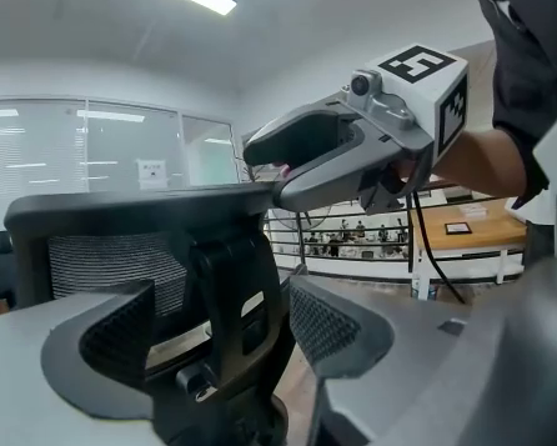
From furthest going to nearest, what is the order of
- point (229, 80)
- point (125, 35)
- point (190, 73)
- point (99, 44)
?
1. point (229, 80)
2. point (190, 73)
3. point (125, 35)
4. point (99, 44)

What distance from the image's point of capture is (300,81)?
1.976 m

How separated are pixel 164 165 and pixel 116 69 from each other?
4.115 ft

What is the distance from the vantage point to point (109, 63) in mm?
983

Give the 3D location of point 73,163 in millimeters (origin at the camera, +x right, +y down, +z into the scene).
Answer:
(-1731, -452, 939)

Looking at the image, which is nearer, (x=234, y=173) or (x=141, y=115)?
(x=141, y=115)

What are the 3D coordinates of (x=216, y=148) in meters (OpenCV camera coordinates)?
(-0.828, -1.035, 2.351)

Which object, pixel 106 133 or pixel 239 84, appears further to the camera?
pixel 239 84

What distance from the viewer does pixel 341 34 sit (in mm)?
1558

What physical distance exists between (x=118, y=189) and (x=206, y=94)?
1.786m

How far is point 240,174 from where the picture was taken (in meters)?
2.677

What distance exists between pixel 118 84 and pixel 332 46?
248.5 cm

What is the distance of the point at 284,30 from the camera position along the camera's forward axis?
5.936 ft

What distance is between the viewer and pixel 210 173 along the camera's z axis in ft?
7.486

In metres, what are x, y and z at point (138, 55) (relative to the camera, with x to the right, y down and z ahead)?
(-1.508, -1.914, 1.211)

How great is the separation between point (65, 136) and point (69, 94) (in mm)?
453

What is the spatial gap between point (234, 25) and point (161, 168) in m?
2.100

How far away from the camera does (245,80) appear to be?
7.756 ft

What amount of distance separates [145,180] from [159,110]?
864 millimetres

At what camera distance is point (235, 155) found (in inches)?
102.59

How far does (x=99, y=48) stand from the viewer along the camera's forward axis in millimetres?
836

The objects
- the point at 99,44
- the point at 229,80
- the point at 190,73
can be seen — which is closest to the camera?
the point at 99,44

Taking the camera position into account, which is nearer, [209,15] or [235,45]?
[209,15]
